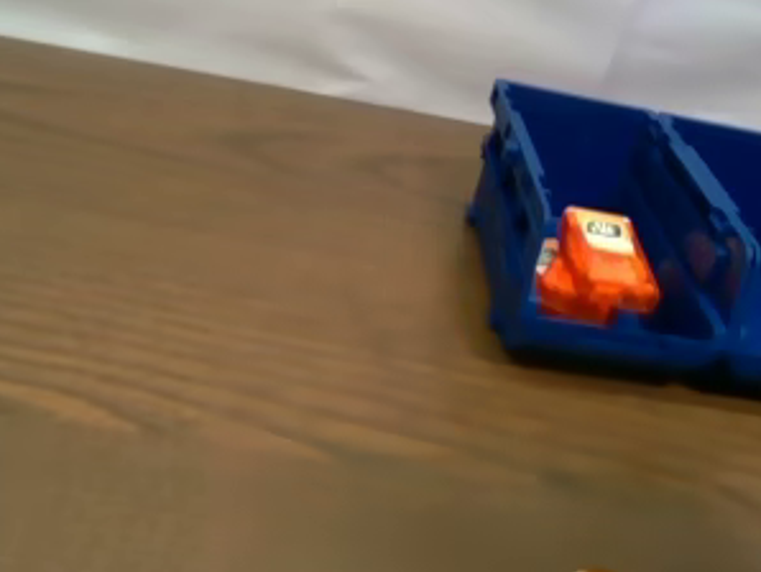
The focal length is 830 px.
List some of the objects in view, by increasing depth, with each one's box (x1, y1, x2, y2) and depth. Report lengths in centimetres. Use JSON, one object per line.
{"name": "orange snack package", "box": [536, 237, 613, 324], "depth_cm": 39.9}
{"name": "orange snack package", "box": [557, 207, 661, 314], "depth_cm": 41.0}

